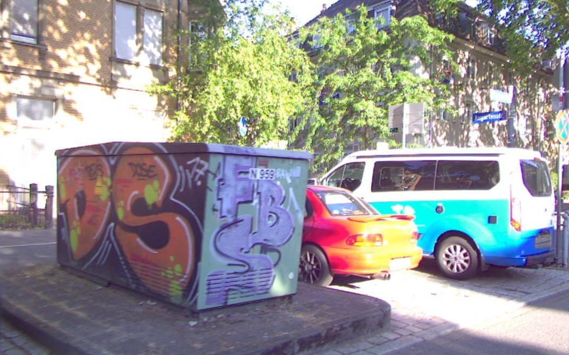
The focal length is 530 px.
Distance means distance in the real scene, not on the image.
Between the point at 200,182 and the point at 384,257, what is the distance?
10.5 feet

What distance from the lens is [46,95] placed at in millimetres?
16262

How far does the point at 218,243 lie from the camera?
15.9 ft

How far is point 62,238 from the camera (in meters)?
6.74

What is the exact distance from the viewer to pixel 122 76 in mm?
18152

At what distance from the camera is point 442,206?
894 cm

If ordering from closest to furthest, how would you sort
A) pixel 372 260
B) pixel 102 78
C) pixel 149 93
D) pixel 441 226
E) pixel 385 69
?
pixel 372 260 → pixel 441 226 → pixel 102 78 → pixel 149 93 → pixel 385 69

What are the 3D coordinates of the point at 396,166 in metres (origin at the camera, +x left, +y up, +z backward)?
(-1.94, 0.18, -9.60)

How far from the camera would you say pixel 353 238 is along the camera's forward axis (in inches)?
280

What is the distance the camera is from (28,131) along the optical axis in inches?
634

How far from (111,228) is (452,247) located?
220 inches

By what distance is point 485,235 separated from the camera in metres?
8.53

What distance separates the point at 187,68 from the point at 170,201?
16.1 metres

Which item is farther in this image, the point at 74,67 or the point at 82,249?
the point at 74,67

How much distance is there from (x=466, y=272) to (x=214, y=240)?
5.28 metres

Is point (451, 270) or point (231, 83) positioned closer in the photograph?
point (451, 270)

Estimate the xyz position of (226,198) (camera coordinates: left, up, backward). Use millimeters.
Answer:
(542, -189, -4834)

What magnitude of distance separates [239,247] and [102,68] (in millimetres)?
14536

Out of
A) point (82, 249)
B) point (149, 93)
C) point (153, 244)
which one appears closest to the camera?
point (153, 244)

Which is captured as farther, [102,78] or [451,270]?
[102,78]

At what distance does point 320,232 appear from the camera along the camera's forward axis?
24.2 ft

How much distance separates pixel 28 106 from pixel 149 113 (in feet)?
14.4

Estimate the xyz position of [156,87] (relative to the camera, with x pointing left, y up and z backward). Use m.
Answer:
(4.19, 2.82, -17.06)
